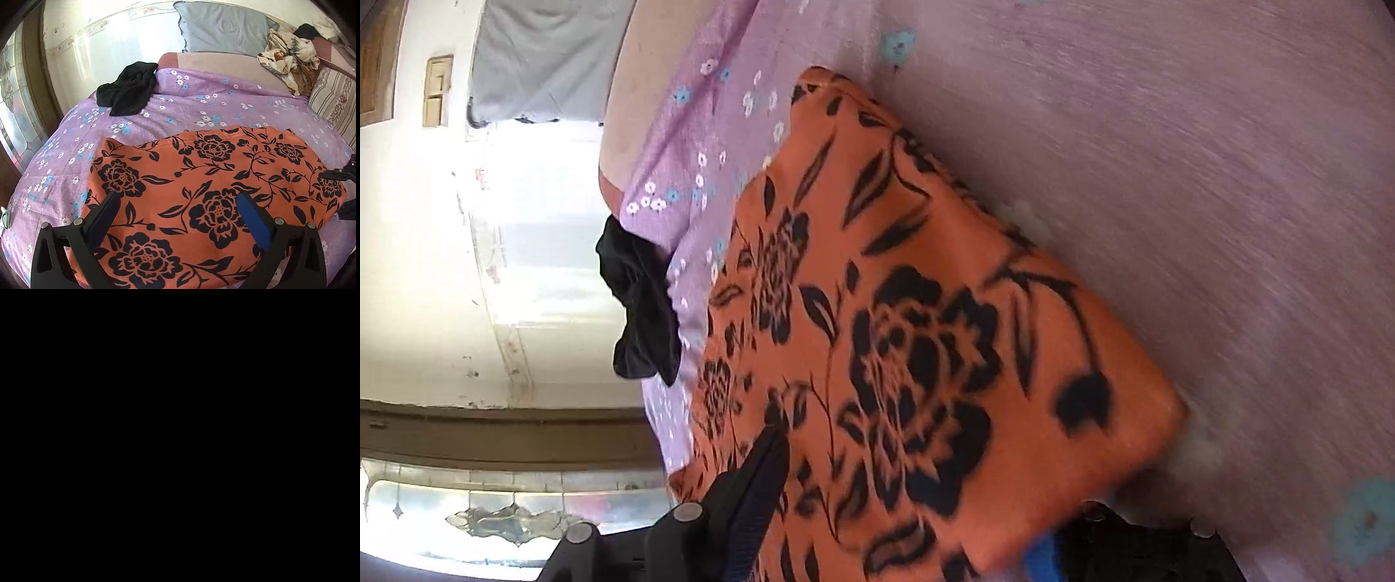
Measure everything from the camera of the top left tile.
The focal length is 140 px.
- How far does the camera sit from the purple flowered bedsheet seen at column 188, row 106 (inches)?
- Around 17.2 inches.
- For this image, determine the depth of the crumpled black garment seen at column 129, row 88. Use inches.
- Around 18.1 inches.
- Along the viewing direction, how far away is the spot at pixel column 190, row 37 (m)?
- That's 0.513 metres.
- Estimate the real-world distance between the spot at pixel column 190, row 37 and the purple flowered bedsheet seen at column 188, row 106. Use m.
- roughly 0.447 metres
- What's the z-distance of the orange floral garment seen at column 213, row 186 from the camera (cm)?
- 17.6 centimetres from the camera.
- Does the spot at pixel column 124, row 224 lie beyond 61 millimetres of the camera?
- yes
